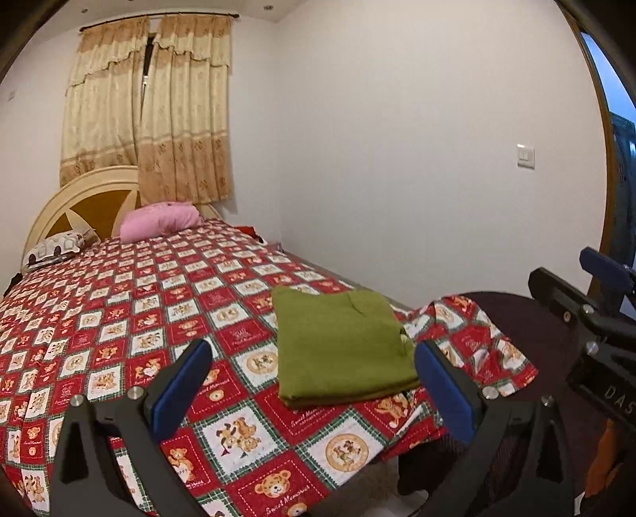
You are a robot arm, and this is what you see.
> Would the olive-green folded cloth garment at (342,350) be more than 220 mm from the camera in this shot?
Yes.
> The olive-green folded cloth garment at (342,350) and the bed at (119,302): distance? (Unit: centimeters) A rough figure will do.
Around 61 cm.
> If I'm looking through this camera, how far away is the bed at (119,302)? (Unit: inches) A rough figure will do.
Around 21 in.
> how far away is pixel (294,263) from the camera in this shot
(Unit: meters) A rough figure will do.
Around 0.85 m.
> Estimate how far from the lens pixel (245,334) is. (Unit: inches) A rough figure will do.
Around 17 in.
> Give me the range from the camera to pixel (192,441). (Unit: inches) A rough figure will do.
Around 9 in.
